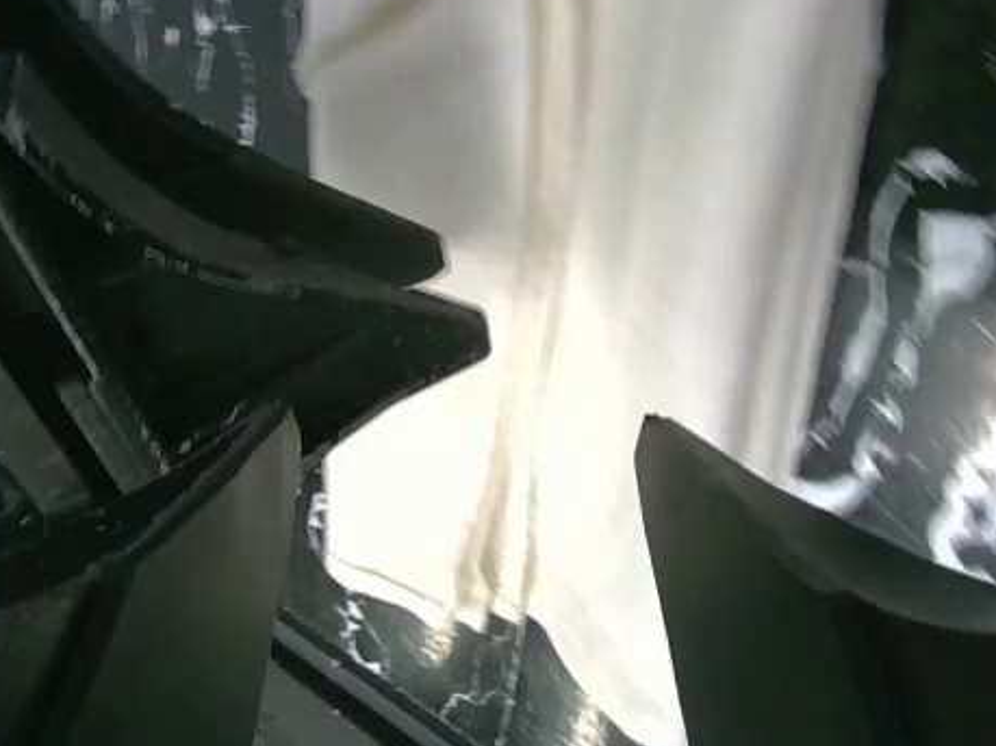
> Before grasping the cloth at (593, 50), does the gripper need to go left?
No.
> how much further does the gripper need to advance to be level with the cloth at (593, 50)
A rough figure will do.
11 cm.
